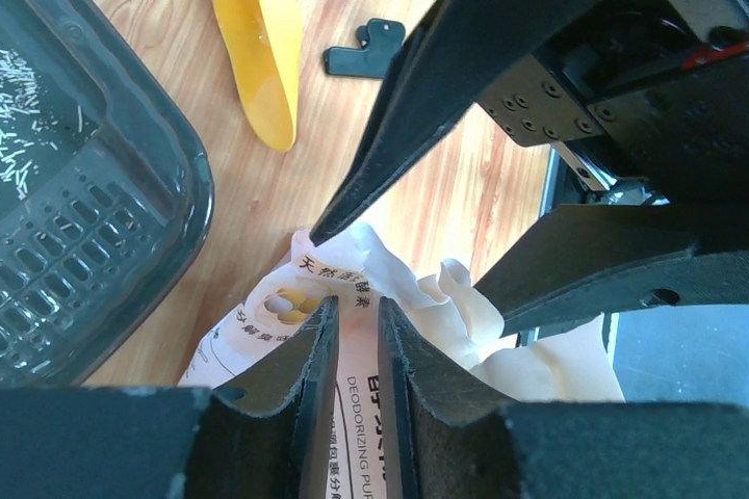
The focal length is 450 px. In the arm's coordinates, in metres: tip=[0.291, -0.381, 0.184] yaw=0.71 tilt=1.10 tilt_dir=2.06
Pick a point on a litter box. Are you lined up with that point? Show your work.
Litter box: pixel (63, 181)
Where the gripper would land if lowered straight down: (357, 306)
Error right in the image ≈ -0.105 m
Error up in the image ≈ 0.057 m
Image right, in the arm's axes = (cos(yaw), sin(yaw)) = (cos(0.71), sin(0.71)) = (0.758, 0.652)
Image up, in the arm's axes = (-sin(yaw), cos(yaw)) = (-0.652, 0.758)
Move = error right × image right + error up × image up = -0.105 × (0.758, 0.652) + 0.057 × (-0.652, 0.758) = (-0.117, -0.025) m
New position = tip + move = (0.291, -0.381) + (-0.117, -0.025) = (0.174, -0.406) m
Length of the move = √((-0.117)² + (-0.025)²) = 0.120 m
Lined up (within 0.02 m)? 0.120 ≥ 0.02, so no
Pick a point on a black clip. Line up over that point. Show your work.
Black clip: pixel (364, 62)
Where the gripper would land if lowered straight down: (357, 306)
Error right in the image ≈ 0.074 m
Error up in the image ≈ 0.201 m
Image right, in the arm's axes = (cos(yaw), sin(yaw)) = (cos(0.71), sin(0.71)) = (0.758, 0.652)
Image up, in the arm's axes = (-sin(yaw), cos(yaw)) = (-0.652, 0.758)
Move = error right × image right + error up × image up = 0.074 × (0.758, 0.652) + 0.201 × (-0.652, 0.758) = (-0.075, 0.201) m
New position = tip + move = (0.291, -0.381) + (-0.075, 0.201) = (0.216, -0.180) m
Length of the move = √((-0.075)² + 0.201²) = 0.215 m
Lined up already (within 0.02 m)? 0.215 ≥ 0.02, so no
